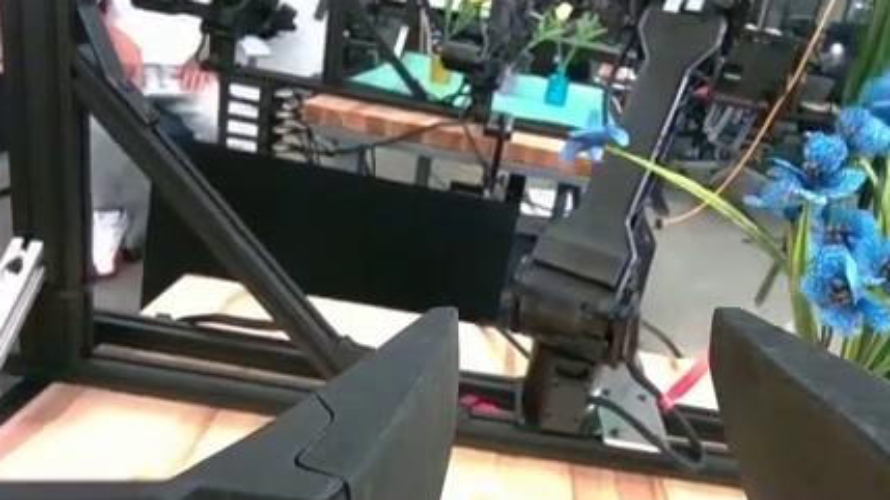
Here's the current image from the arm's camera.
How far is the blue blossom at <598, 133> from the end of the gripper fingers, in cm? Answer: 41
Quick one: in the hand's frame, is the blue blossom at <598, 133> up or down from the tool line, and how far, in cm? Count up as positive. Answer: -6
